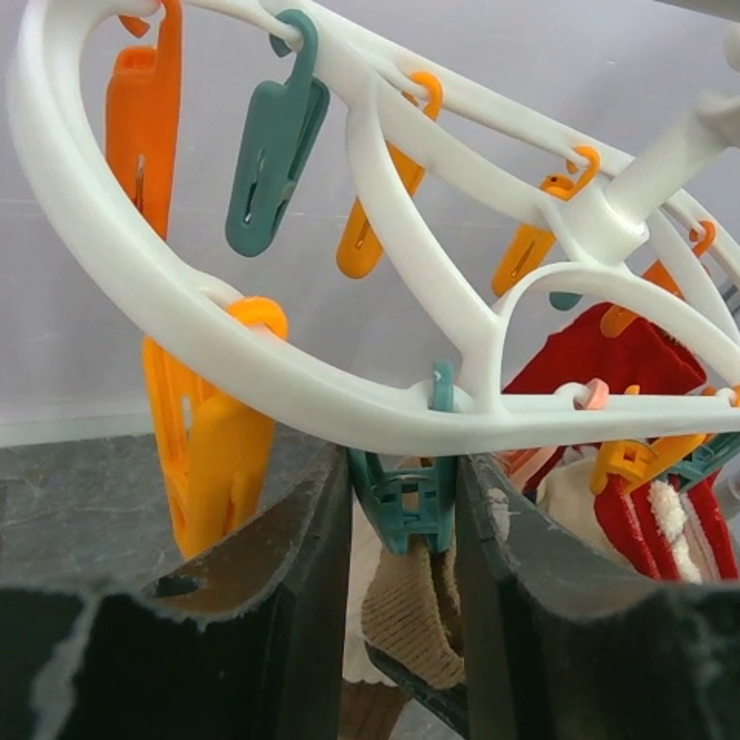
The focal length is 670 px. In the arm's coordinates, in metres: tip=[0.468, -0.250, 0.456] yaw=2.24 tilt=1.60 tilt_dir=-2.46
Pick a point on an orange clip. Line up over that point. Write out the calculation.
Orange clip: at (359, 245)
Going straight down, the gripper lands at: (404, 455)
Error right in the picture ≈ -0.010 m
Error up in the picture ≈ 0.094 m
Picture right, in the arm's axes = (cos(yaw), sin(yaw)) = (cos(2.24), sin(2.24)) = (-0.620, 0.784)
Picture up, in the arm's axes = (-sin(yaw), cos(yaw)) = (-0.784, -0.620)
Move = error right × picture right + error up × picture up = -0.010 × (-0.620, 0.784) + 0.094 × (-0.784, -0.620) = (-0.067, -0.066) m
New position = tip + move = (0.468, -0.250) + (-0.067, -0.066) = (0.401, -0.316) m
Length of the move = √((-0.067)² + (-0.066)²) = 0.094 m
Lined up already (within 0.02 m)? 0.094 ≥ 0.02, so no
